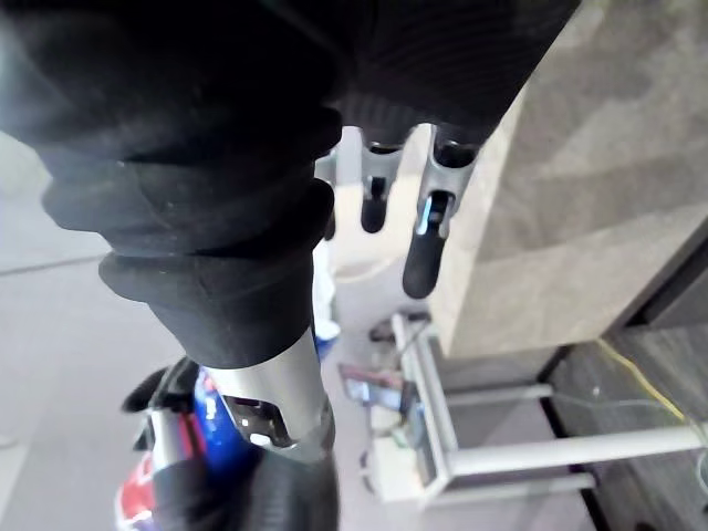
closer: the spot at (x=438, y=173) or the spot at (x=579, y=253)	the spot at (x=438, y=173)
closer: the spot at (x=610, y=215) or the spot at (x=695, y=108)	the spot at (x=695, y=108)
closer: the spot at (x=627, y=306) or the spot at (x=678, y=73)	the spot at (x=678, y=73)
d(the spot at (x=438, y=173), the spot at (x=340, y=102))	6 centimeters
